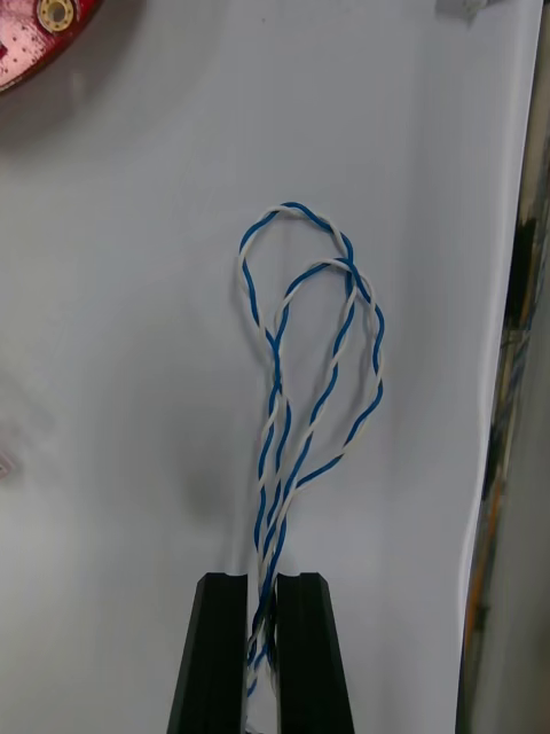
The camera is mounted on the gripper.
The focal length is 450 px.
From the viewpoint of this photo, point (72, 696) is 133 mm away.
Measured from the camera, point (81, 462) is 115 mm away.
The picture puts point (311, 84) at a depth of 95 mm.
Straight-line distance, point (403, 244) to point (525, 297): 31 mm.
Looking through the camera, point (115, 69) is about 94 mm away.
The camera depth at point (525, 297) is 104 mm.
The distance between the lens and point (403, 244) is 102 mm.
